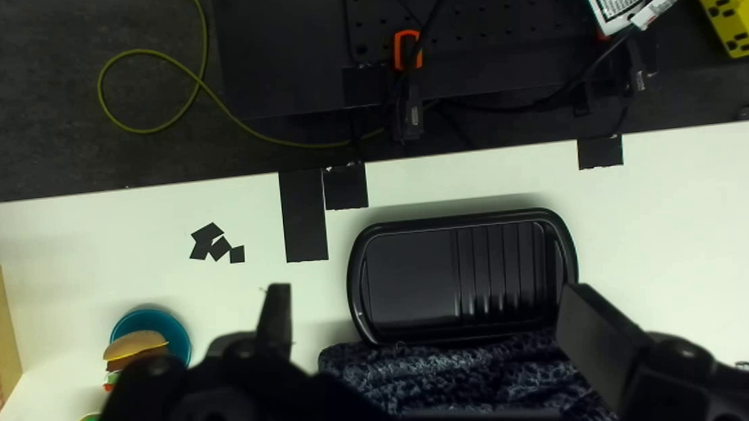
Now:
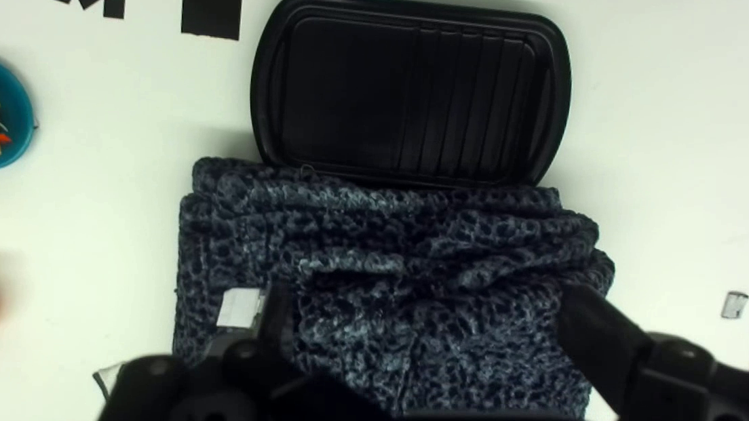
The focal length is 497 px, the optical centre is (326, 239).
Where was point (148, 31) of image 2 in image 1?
[263, 266]
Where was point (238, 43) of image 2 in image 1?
[329, 261]
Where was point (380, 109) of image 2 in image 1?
[440, 286]
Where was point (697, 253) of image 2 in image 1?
[703, 339]
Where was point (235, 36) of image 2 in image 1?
[326, 257]
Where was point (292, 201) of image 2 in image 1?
[397, 374]
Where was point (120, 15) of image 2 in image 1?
[242, 259]
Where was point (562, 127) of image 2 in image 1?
[576, 273]
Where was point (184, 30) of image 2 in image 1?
[289, 260]
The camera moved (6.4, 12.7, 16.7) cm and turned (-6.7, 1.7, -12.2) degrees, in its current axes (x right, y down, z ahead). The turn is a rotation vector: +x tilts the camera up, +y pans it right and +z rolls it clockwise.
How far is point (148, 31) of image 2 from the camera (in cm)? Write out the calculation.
Match in image 1: (263, 266)
Lens distortion: small
Without the rotation = (263, 266) rotated by (6.7, -1.7, 12.2) degrees = (250, 193)
Parallax in y = 193 - 31 = 162 px
Pixels from centre = 193 - 239 = -46 px
Depth = (focal length · move down - pixels from centre · move ahead) / parallax = (497 · 12.7 - (-46) · 16.7) / 162 = (6311.9 - (-768.2)) / 162 = 7080.1 / 162 = 43.7 cm
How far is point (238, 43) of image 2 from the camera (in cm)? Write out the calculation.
Match in image 1: (329, 261)
Lens distortion: small
Without the rotation = (329, 261) rotated by (6.7, -1.7, 12.2) degrees = (316, 202)
Parallax in y = 202 - 43 = 159 px
Pixels from centre = 202 - 239 = -37 px
Depth = (focal length · move down - pixels from centre · move ahead) / parallax = (497 · 12.7 - (-37) · 16.7) / 159 = (6311.9 - (-617.9)) / 159 = 6929.8 / 159 = 43.6 cm
